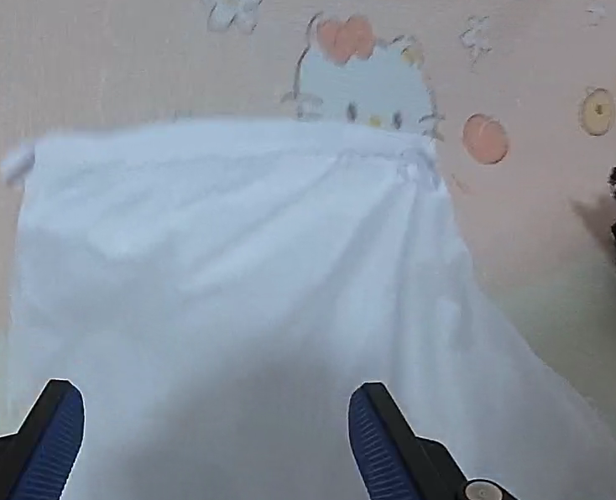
In this image, is pixel column 134, row 167 over 300mm away from the camera? True or false? true
If I drew a straight line from pixel column 516, row 283 to pixel column 103, row 275, how long would it be? In millimetres, please. 312mm
If you measured from the camera, would pixel column 66, row 221 or pixel column 315, row 150 be closer? pixel column 66, row 221
At what distance from the camera does pixel column 103, row 275 appear? In millimetres, please. 309mm
Check if pixel column 516, row 283 is closer to camera than pixel column 187, row 304. True or false? false
what depth is pixel column 75, row 257 at
In millimetres, please. 318mm
What's the as-the-crow-flies distance from pixel column 66, row 221 to pixel column 187, row 304? In millimetres, please. 115mm
